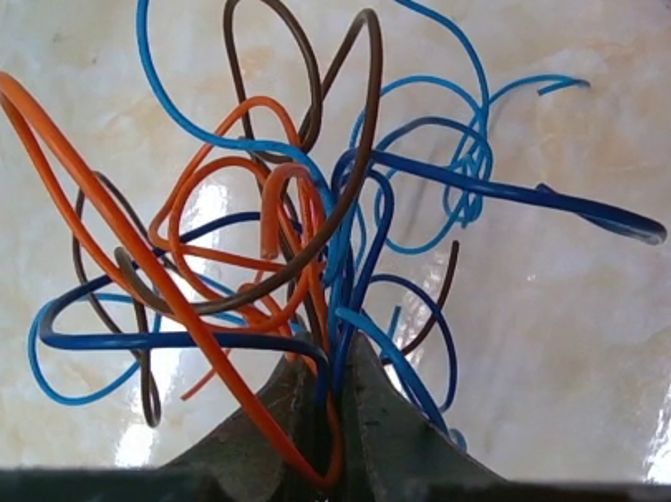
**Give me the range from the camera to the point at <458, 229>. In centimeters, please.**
~22.9 cm

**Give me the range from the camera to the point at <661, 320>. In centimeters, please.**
~20.8 cm

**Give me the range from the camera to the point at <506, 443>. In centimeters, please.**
~21.9 cm

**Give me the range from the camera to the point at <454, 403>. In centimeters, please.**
~22.5 cm

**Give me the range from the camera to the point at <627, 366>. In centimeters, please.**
~21.0 cm

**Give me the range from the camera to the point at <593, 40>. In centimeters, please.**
~22.1 cm

